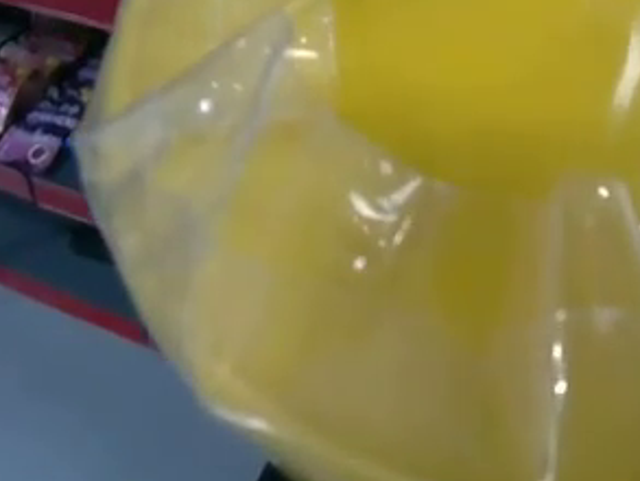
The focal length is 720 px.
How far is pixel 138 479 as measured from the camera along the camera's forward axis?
55.15 inches

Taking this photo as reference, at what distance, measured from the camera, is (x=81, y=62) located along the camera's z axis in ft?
4.093

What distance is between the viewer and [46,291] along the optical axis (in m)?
1.572

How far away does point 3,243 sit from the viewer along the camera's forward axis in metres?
1.640

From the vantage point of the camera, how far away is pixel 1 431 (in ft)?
5.046

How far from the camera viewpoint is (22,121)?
1199 mm

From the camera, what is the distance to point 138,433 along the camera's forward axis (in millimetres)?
1441
